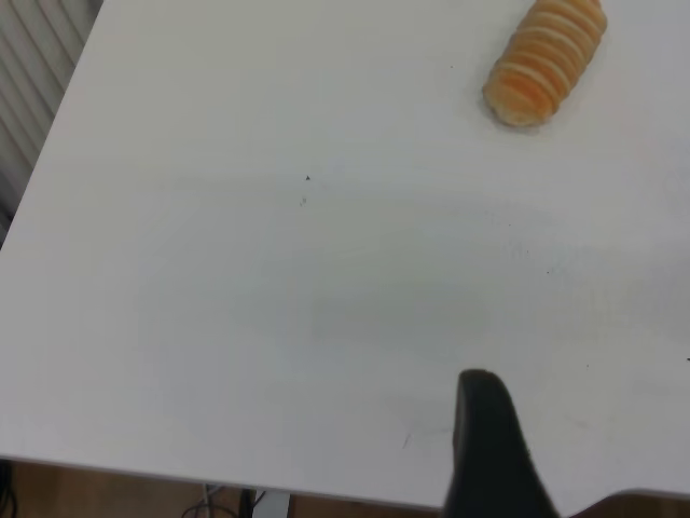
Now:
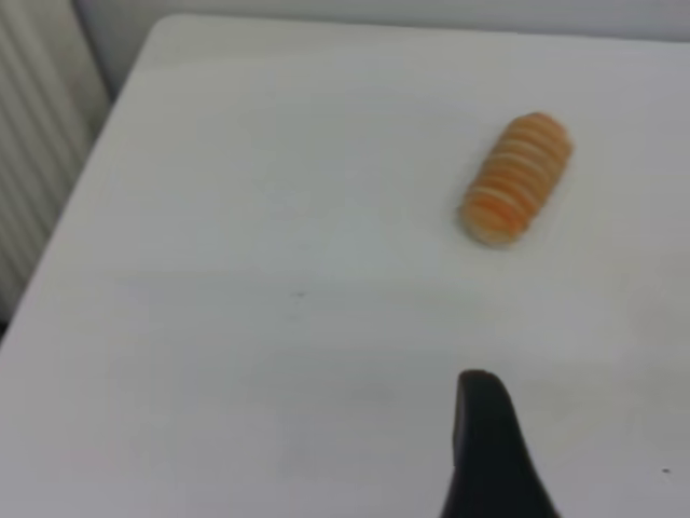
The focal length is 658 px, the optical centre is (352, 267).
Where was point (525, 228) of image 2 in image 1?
[555, 109]
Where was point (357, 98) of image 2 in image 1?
out of view
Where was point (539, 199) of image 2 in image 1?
[571, 77]
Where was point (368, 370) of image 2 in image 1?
[385, 256]
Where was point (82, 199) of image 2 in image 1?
[85, 75]
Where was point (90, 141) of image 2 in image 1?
[90, 17]
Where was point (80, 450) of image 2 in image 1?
[96, 329]
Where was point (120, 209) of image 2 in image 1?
[125, 87]
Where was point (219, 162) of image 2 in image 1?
[228, 36]
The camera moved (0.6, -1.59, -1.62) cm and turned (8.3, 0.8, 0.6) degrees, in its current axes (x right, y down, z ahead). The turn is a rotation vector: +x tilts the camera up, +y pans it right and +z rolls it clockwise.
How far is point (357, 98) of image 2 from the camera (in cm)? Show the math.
Match in image 1: out of view, so can't triangulate
Depth by eye ≈ 67.4 cm
